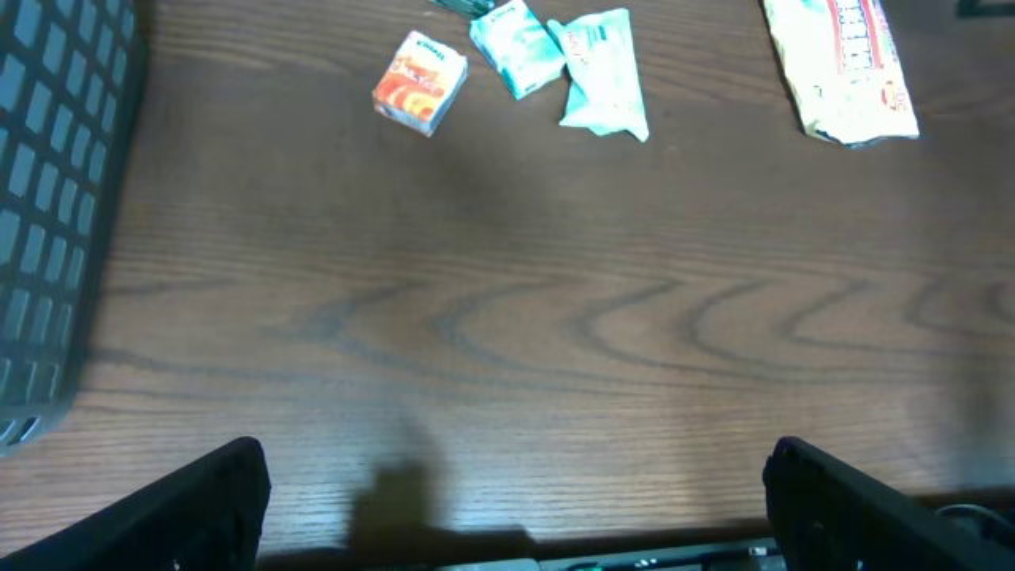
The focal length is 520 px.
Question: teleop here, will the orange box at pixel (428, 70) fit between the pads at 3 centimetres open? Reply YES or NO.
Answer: NO

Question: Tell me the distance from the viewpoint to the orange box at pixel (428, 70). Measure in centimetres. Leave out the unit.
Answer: 42.1

